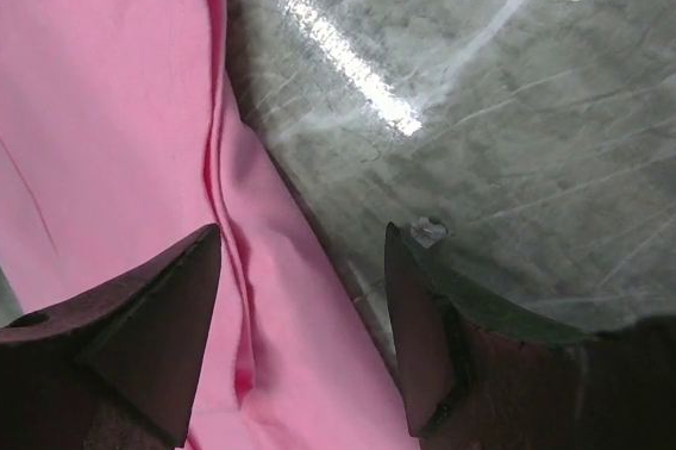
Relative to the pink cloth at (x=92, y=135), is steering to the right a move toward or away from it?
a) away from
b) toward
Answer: a)
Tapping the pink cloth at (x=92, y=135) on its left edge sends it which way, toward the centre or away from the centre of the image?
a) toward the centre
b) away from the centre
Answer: a)
